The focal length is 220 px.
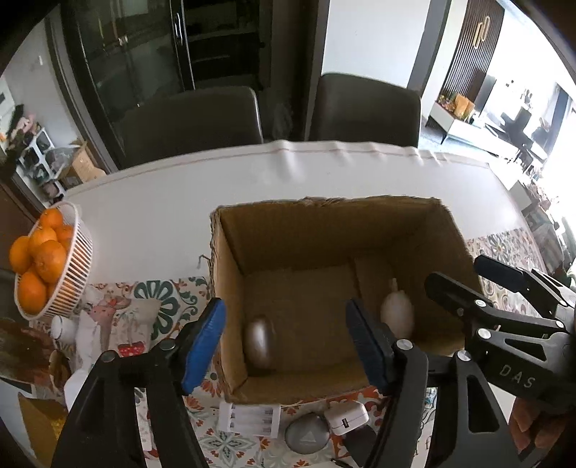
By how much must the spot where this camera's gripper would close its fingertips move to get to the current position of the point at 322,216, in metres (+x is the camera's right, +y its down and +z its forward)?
(0.034, -0.061, 0.069)

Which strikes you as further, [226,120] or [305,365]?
[226,120]

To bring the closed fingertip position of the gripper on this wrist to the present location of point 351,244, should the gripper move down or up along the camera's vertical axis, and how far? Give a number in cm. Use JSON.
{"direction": "up", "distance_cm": 3.5}

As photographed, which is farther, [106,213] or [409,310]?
[106,213]

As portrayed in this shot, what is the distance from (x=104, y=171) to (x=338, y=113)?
63.40 inches

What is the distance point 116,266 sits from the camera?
30.4 cm

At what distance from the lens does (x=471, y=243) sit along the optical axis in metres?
0.35

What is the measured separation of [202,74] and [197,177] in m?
2.41

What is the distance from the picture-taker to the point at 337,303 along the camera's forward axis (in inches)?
11.30

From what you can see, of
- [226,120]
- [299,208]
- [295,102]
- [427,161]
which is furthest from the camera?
[295,102]

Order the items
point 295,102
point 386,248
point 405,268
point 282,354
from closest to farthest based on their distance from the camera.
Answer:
point 282,354
point 405,268
point 386,248
point 295,102

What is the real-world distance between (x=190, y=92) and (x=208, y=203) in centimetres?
30.2

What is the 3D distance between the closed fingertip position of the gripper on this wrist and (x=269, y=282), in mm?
167

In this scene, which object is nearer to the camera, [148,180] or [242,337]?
[242,337]

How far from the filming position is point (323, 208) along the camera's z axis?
7.44 inches

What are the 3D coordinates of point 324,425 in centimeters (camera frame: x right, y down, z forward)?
(4.6, 21.3, 19.4)

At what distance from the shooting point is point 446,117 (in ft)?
5.35

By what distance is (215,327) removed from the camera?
100 mm

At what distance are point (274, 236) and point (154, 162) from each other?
41.1 centimetres

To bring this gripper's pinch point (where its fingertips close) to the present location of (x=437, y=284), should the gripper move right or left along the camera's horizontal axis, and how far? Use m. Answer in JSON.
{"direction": "right", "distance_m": 0.096}

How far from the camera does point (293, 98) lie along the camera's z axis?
1.28 metres

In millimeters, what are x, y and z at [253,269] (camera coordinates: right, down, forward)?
(-42, 33, 289)

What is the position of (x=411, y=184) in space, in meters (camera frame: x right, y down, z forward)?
(0.280, -0.134, 0.423)

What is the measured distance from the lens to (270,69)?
107.8cm

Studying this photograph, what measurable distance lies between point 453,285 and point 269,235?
16.6 cm

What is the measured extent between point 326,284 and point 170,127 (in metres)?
0.49

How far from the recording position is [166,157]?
18.28 inches
